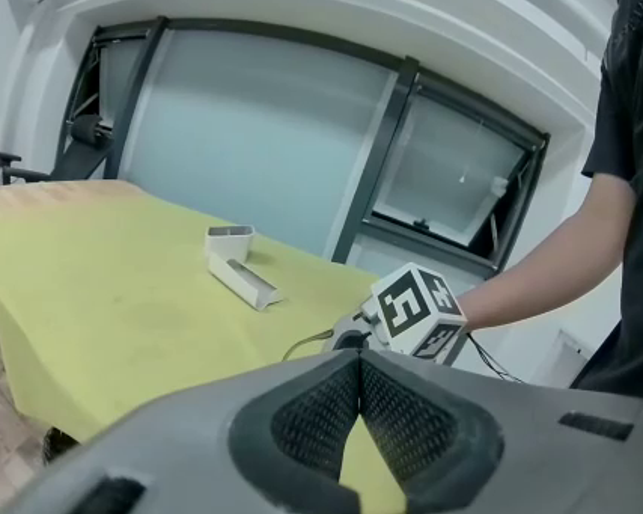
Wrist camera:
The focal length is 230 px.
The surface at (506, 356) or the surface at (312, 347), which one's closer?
the surface at (312, 347)
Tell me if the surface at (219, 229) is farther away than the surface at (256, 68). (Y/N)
N
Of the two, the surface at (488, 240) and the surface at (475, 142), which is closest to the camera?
the surface at (475, 142)
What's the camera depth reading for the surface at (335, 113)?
about 105.1 centimetres
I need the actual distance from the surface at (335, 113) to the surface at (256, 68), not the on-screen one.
about 53.7 centimetres
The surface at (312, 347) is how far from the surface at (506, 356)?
about 117.5 centimetres
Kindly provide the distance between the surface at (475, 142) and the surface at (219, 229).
about 136.4 centimetres
